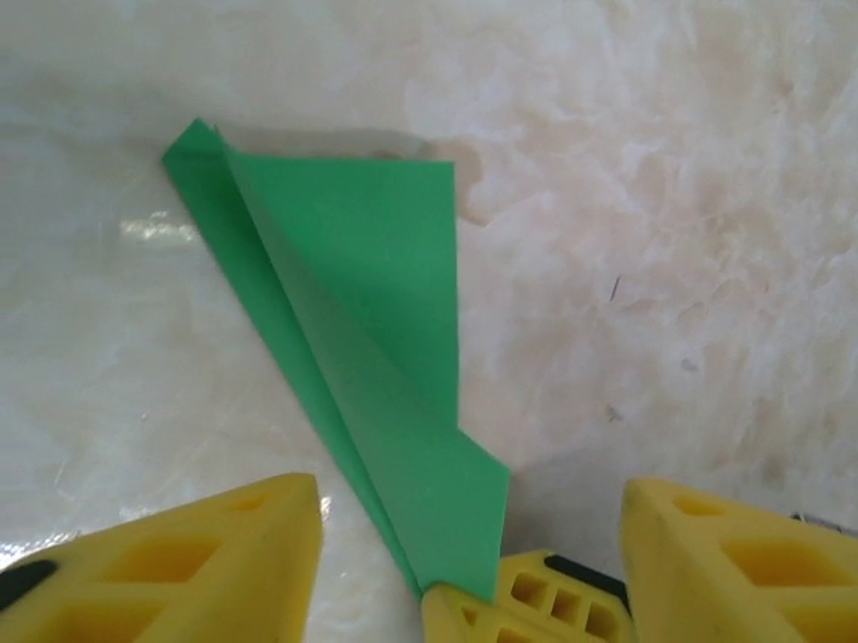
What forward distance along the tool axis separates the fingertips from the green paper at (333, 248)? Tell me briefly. Around 8.5 cm forward.
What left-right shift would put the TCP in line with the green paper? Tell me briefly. Just about 3.9 cm left.
